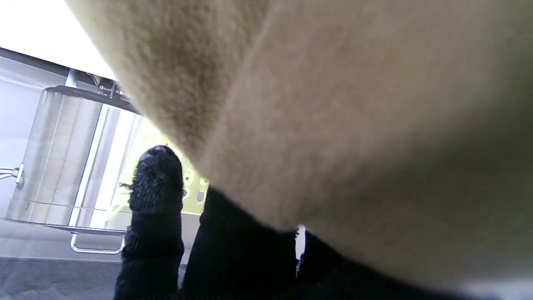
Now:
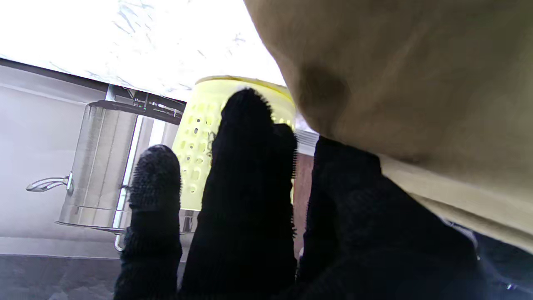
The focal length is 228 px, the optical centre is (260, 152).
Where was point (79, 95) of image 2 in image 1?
[35, 78]
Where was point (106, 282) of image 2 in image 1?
[59, 285]
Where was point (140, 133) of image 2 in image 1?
[105, 124]
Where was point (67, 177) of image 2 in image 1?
[17, 169]
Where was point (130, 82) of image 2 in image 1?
[93, 68]
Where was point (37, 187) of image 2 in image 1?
out of view
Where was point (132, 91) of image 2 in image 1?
[97, 78]
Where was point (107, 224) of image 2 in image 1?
[62, 222]
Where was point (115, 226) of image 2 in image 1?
[71, 225]
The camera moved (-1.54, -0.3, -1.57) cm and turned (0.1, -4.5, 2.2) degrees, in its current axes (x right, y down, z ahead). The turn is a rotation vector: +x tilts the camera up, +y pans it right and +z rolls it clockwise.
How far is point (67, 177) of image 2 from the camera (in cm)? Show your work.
Same point in image 1: (17, 169)
Lens distortion: too large to triangulate
Estimated depth ≈ 42.3 cm
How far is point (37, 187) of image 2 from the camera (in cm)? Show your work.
Same point in image 1: out of view, so can't triangulate
Estimated depth ≈ 40.0 cm
